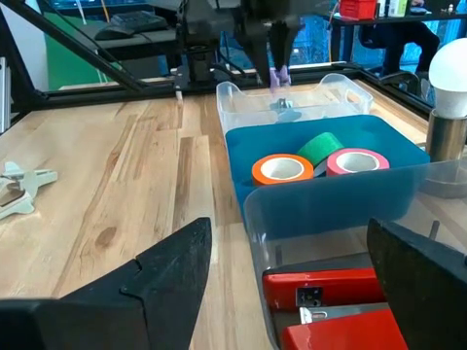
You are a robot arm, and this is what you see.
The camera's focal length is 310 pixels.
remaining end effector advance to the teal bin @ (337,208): 15.5 cm
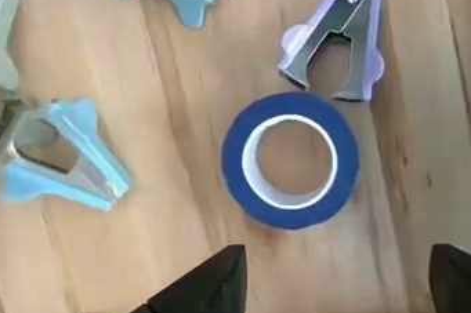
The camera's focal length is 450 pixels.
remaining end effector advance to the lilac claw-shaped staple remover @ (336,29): 11.3 cm
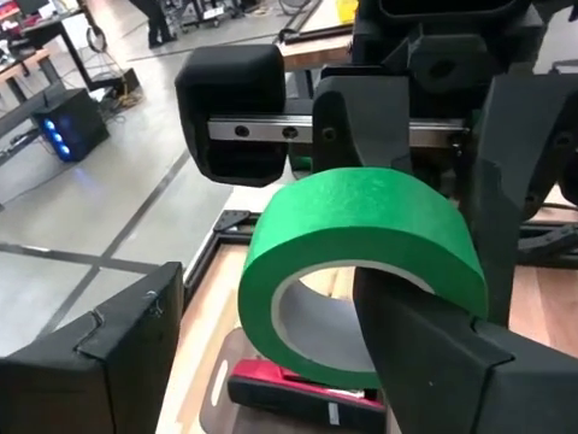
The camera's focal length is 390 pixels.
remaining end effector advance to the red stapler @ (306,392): 25.9 cm
